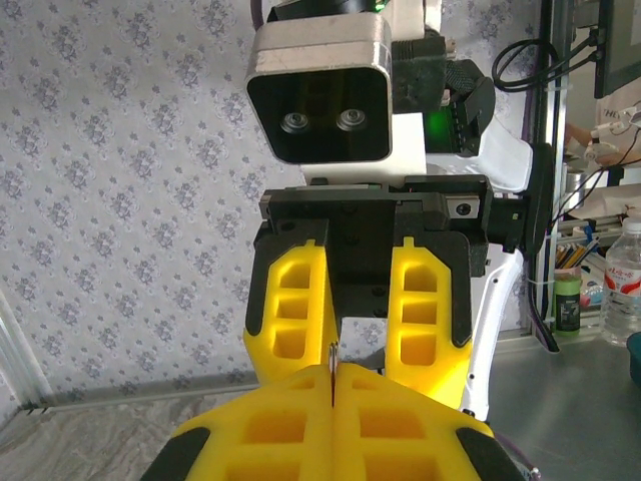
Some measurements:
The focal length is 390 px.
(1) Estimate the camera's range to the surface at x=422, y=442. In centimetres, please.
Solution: 6.0 centimetres
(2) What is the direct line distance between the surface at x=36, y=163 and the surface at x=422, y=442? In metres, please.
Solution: 0.796 metres
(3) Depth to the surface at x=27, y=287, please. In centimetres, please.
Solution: 73.7 centimetres
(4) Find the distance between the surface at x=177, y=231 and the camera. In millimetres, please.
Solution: 703 millimetres
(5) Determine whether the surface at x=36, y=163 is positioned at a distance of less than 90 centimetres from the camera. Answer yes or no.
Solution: yes
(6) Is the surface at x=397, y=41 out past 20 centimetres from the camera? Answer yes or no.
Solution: no
